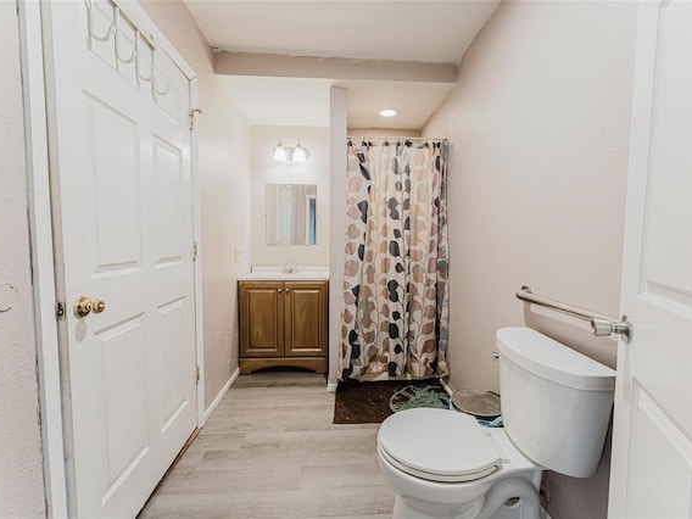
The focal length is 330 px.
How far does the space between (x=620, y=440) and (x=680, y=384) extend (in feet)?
0.91

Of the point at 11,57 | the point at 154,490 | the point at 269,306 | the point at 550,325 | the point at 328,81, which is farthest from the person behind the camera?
the point at 269,306

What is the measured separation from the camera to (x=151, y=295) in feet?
4.88

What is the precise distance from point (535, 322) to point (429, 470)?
0.76m

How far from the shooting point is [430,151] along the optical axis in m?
2.51

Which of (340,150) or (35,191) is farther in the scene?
(340,150)

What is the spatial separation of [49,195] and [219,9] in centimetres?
146

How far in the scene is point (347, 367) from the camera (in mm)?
2581

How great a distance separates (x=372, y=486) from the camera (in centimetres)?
156

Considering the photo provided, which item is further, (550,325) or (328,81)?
(328,81)

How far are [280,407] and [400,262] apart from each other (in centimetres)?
135

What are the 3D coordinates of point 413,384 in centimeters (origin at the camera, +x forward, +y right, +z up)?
(262, 54, -99)

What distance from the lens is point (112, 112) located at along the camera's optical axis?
123 cm

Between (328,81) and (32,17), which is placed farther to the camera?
(328,81)

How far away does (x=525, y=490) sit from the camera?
113 cm

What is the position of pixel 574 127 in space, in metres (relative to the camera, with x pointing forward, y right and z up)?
(1.16, 0.81, 0.47)

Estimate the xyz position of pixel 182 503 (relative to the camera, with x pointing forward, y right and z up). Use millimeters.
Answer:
(1480, -714, -1069)

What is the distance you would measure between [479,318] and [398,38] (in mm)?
1796

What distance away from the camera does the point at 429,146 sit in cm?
251

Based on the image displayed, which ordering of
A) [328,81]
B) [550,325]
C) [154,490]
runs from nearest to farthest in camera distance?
[550,325], [154,490], [328,81]

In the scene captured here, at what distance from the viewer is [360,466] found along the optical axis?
67.1 inches

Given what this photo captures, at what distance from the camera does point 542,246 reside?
1347 millimetres

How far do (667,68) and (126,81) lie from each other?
1.64 meters
